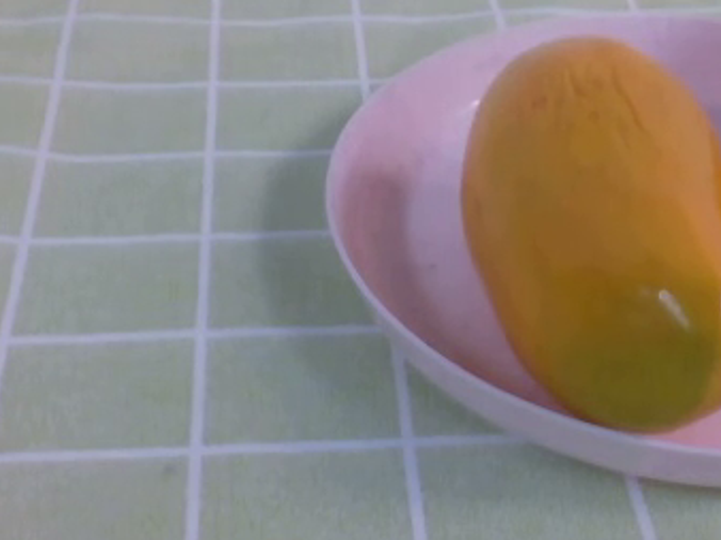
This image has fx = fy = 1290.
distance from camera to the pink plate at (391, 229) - 33.9 centimeters
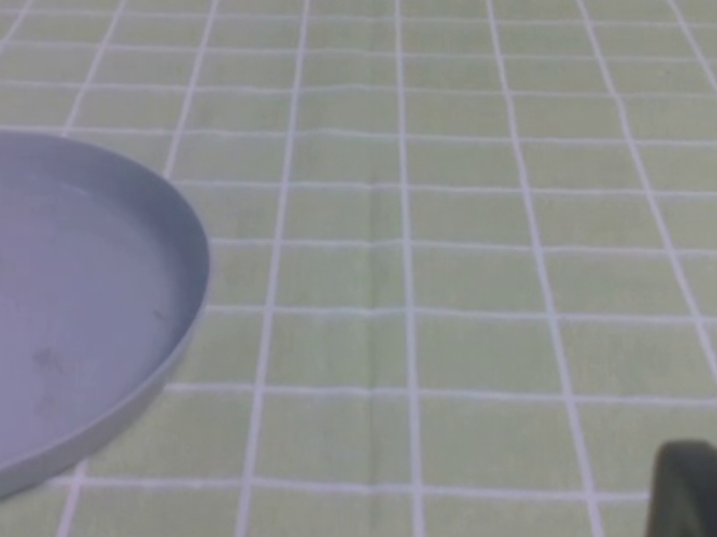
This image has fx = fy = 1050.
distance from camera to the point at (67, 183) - 42.0 centimeters
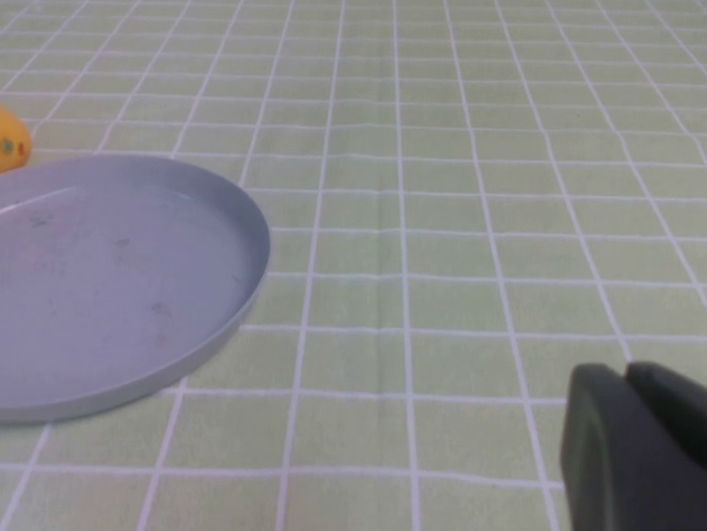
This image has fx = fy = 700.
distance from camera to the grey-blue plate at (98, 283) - 35.7 centimeters
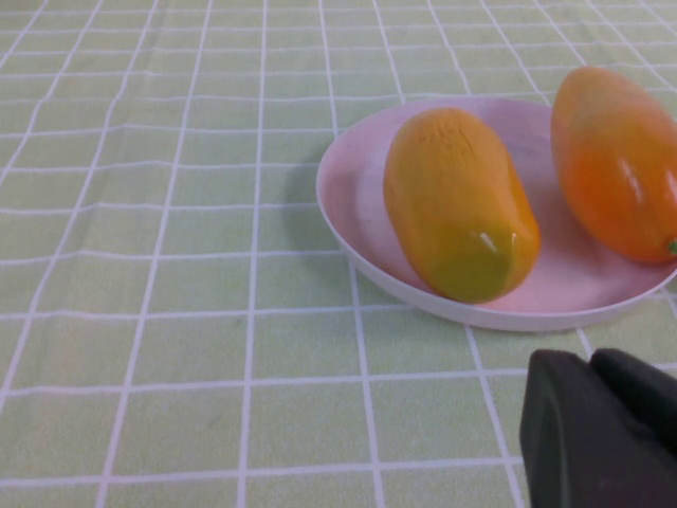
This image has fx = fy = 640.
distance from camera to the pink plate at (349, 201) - 33.8 centimeters
